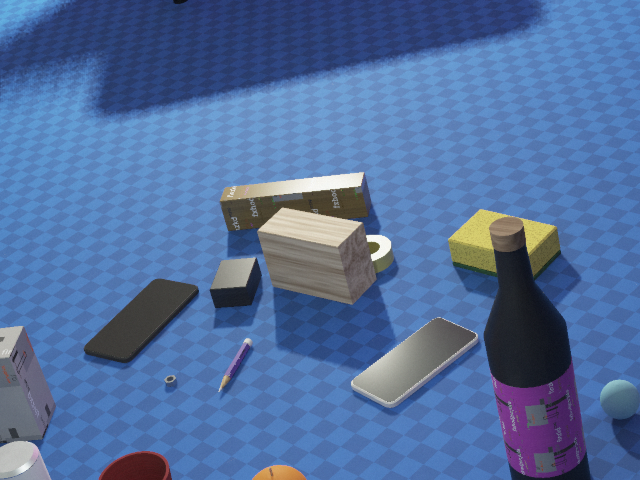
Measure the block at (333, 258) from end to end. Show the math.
True span ~ 14.0 cm
Endpoints: (261, 245), (373, 266)
Span in pixels = sqrt((373 - 261)**2 + (266 - 245)**2) = 114 px
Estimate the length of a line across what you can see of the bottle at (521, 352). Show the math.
True span ~ 7.4 cm
Endpoints: (488, 358), (569, 344)
Span in pixels = sqrt((569 - 488)**2 + (358 - 344)**2) = 82 px
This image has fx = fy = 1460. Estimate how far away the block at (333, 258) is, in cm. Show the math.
Depth = focal length * true span / span in pixels = 1460 * 14.0 / 114 = 179.3 cm
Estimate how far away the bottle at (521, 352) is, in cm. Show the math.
Depth = focal length * true span / span in pixels = 1460 * 7.4 / 82 = 131.8 cm
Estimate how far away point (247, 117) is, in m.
2.234
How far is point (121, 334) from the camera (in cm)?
179.8
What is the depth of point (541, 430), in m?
1.350
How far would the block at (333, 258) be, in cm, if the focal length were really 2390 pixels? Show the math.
Depth = focal length * true span / span in pixels = 2390 * 14.0 / 114 = 293.5 cm
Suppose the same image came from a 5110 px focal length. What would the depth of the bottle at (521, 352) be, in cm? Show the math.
Depth = focal length * true span / span in pixels = 5110 * 7.4 / 82 = 461.1 cm
